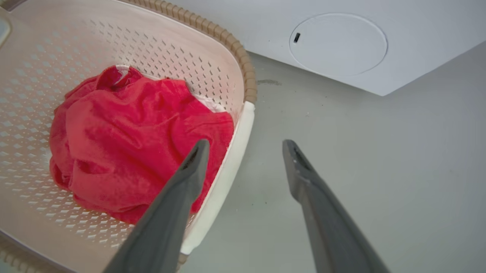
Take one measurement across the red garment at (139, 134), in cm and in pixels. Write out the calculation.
Real size ≈ 21.4 cm
Endpoints: (111, 215), (158, 80)
Size in pixels = √((158 - 111)² + (215 - 80)²) = 143 px
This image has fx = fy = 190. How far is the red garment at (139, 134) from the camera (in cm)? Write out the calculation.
Distance = focal length × real size / size in pixels = 190 × 21.4 / 143 = 28.4 cm
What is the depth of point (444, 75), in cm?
36.8
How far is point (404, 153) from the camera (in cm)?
32.6
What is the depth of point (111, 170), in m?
0.23
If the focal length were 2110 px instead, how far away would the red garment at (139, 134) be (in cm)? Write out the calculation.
Distance = focal length × real size / size in pixels = 2110 × 21.4 / 143 = 315.8 cm
